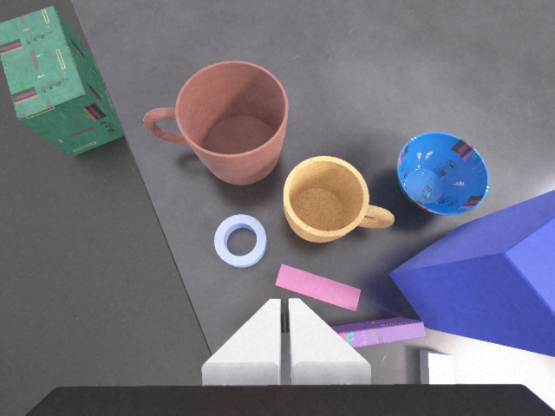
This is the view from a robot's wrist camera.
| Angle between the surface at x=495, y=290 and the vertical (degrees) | 0 degrees |
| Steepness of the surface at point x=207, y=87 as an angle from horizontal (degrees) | 87 degrees |
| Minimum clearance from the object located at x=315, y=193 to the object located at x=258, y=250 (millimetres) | 24 mm |
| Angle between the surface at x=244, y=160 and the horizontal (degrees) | 88 degrees |
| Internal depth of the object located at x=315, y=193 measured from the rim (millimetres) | 55 mm |
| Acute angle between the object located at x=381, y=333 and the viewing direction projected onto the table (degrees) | 82 degrees |
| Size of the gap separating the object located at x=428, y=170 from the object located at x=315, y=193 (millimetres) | 26 mm |
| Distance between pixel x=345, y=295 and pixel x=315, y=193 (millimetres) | 105 mm |
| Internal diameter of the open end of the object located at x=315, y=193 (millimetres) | 63 mm |
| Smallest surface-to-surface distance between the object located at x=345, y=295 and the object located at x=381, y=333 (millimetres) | 11 mm |
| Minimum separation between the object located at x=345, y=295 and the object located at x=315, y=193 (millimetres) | 29 mm |
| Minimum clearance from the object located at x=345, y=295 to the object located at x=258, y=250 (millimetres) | 21 mm |
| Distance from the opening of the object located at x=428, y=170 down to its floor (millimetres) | 36 mm |
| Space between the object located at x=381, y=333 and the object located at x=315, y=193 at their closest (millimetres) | 75 mm |
